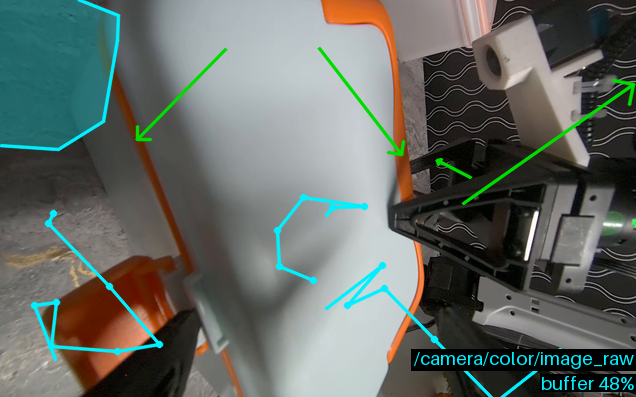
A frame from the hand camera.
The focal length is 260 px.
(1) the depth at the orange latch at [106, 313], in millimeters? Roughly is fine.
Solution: approximately 88 mm
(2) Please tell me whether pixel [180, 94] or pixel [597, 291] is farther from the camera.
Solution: pixel [597, 291]
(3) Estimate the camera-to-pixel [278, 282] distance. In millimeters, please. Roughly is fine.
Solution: approximately 104 mm
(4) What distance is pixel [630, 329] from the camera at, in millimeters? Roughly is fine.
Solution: approximately 296 mm
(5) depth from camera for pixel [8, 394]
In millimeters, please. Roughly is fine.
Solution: approximately 159 mm
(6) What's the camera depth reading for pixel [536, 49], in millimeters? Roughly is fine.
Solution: approximately 139 mm
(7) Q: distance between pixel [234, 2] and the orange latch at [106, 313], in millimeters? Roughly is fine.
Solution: approximately 100 mm
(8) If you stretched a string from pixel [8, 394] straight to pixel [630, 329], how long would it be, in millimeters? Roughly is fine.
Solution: approximately 538 mm
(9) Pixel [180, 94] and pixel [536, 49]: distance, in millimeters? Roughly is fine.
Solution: approximately 181 mm
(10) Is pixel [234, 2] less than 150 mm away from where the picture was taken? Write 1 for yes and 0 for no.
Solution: 1
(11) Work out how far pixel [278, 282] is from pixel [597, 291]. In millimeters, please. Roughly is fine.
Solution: approximately 752 mm
